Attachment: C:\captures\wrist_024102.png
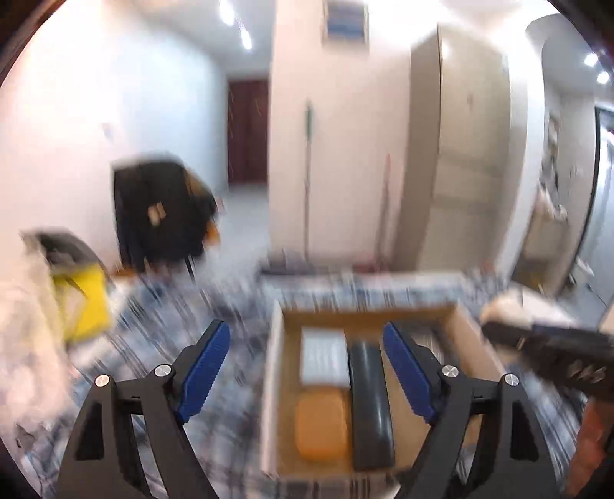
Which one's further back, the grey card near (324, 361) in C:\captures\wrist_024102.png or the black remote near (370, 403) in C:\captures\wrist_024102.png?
The grey card.
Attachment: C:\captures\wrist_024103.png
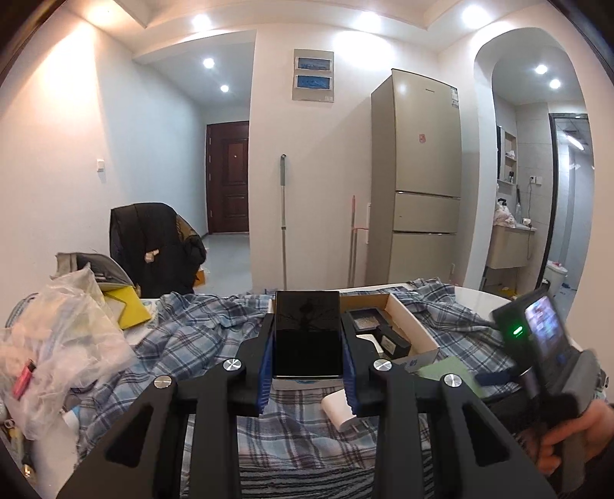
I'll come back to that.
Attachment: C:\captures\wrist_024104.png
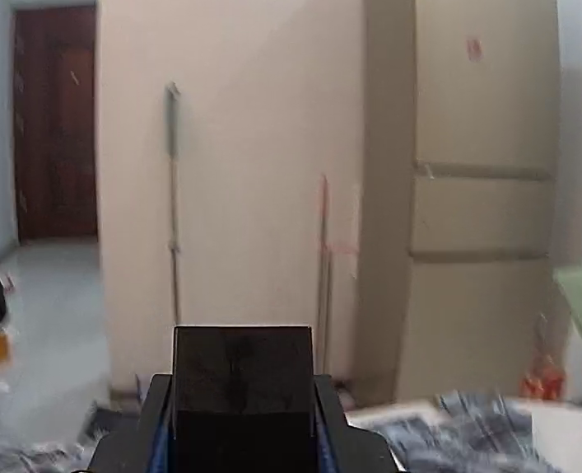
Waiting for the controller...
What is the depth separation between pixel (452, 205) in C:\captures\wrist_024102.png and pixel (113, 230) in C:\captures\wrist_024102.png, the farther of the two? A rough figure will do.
About 288mm.
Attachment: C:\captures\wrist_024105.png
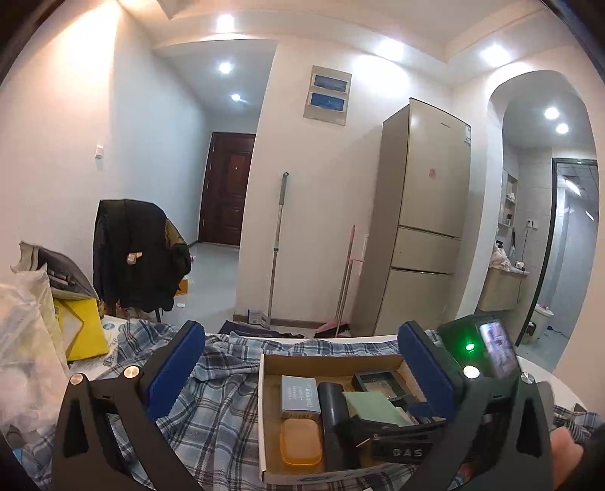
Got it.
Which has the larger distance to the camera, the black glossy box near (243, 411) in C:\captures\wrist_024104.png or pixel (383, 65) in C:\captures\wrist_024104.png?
Pixel (383, 65) in C:\captures\wrist_024104.png.
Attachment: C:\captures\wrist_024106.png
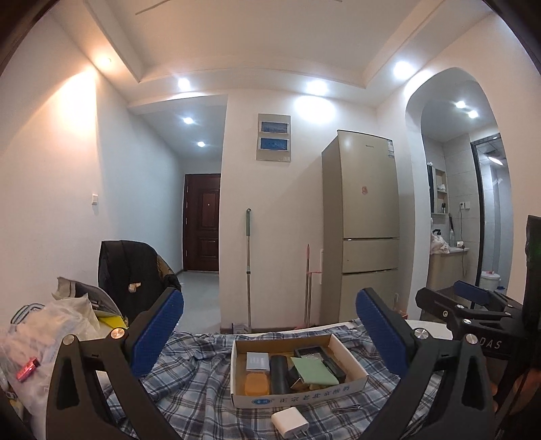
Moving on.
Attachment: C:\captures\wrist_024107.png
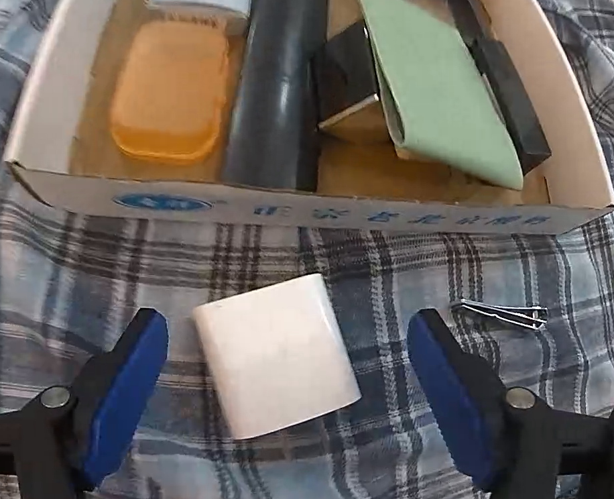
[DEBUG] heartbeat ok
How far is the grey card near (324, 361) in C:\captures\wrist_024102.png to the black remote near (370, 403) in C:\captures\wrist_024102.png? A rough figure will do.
About 62mm.
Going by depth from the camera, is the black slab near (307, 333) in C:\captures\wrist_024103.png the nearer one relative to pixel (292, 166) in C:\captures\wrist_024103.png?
Yes.
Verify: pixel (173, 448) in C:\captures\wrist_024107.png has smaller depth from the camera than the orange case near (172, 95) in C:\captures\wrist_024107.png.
Yes.
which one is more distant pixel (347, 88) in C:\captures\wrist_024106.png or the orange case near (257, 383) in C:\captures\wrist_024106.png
Pixel (347, 88) in C:\captures\wrist_024106.png.
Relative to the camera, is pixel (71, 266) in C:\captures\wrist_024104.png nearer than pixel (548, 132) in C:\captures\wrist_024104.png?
No.
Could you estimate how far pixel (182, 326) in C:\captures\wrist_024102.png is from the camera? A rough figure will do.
About 248mm.
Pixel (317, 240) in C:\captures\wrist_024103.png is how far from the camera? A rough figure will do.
About 1825mm.
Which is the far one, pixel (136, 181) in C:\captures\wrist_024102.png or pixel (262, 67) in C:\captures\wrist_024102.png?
Pixel (262, 67) in C:\captures\wrist_024102.png.
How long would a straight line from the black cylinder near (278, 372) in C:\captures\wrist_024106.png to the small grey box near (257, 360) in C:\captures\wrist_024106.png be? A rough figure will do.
About 53mm.
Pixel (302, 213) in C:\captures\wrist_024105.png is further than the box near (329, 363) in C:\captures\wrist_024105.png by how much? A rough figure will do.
About 1336mm.
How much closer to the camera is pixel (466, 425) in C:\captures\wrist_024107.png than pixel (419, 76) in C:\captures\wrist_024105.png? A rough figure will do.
1382mm.
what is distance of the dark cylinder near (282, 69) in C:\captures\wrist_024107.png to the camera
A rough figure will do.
About 159mm.
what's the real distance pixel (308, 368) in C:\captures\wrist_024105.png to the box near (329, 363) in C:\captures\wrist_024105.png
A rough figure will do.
About 32mm.
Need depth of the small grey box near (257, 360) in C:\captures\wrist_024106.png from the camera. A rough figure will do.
About 369mm.
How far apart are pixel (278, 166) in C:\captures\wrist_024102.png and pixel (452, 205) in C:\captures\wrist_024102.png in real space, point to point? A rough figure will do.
About 1106mm.
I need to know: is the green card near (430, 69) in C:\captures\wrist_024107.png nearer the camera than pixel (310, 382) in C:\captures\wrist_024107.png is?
No.
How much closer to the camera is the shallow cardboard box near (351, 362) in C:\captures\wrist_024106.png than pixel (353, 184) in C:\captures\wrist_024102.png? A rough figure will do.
1196mm.
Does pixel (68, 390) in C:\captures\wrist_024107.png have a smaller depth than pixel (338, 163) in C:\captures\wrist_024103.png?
Yes.
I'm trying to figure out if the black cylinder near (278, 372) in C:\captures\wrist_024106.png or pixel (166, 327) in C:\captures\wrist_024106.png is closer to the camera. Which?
Pixel (166, 327) in C:\captures\wrist_024106.png.
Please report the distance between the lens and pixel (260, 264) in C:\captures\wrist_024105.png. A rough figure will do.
About 1694mm.
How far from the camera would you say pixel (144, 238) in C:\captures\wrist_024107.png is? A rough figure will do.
About 141mm.
